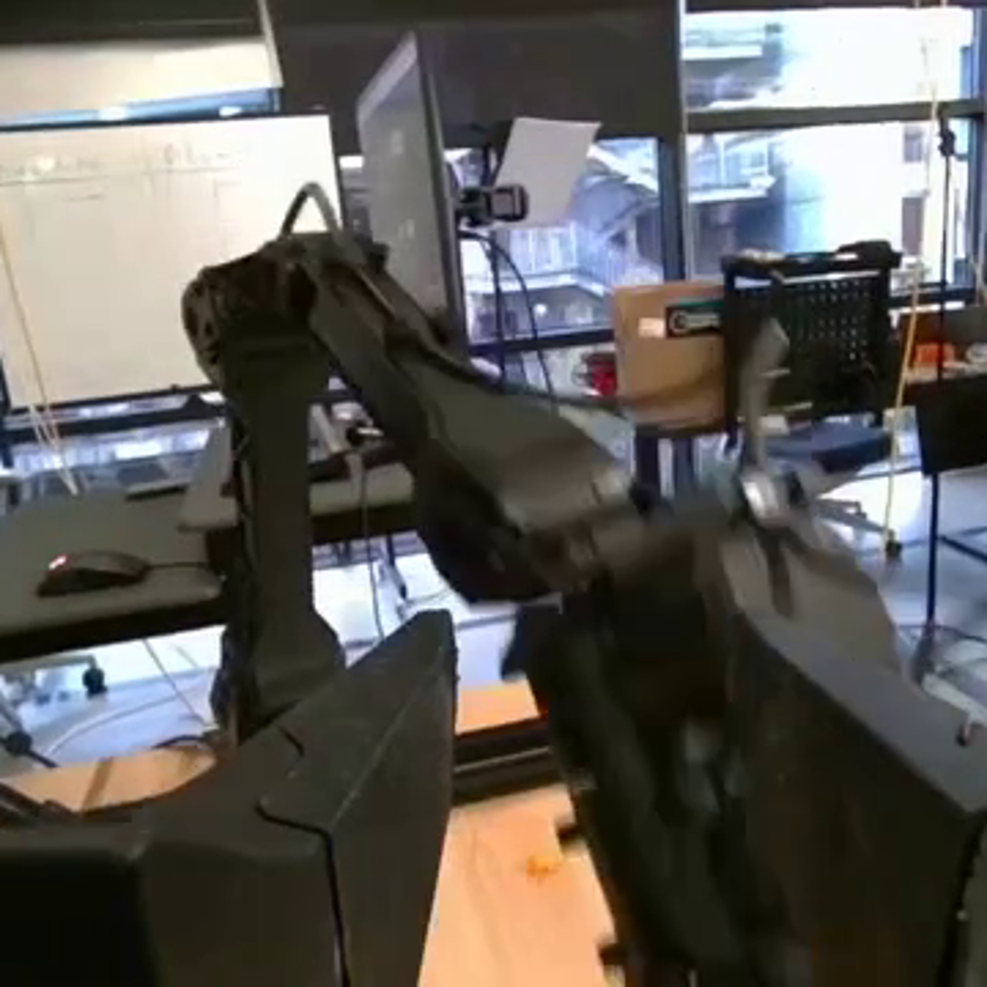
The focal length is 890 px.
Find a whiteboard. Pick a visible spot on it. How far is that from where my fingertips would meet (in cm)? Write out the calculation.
Where the fingertips would meet: pixel (608, 644), depth ~ 10.9 cm
Whiteboard: pixel (135, 204), depth ~ 291.9 cm
Ahead = object depth - fingertip depth = 291.9 - 10.9 = 281.0 cm
Right of the fingertips ~ -128.7 cm
Down from the fingertips ~ -97.2 cm
Total distance = sqrt(ahead**2 + right**2 + down**2) = sqrt(281.0**2 + (-128.7)**2 + (-97.2)**2) = 324.0 cm
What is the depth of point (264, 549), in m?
0.55
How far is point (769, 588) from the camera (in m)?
0.26
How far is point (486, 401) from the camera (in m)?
0.36
